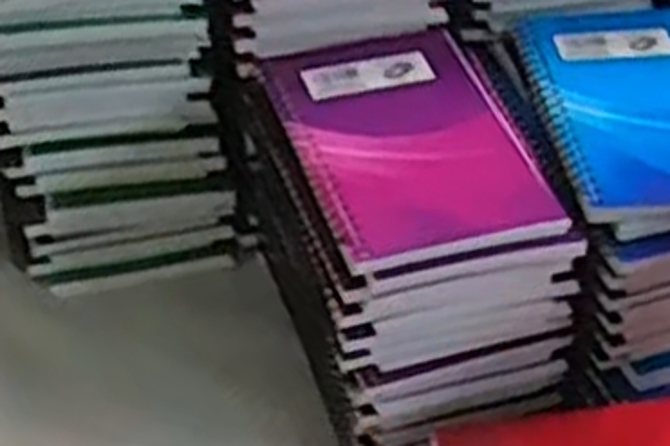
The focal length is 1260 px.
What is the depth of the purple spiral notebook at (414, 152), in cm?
47.2
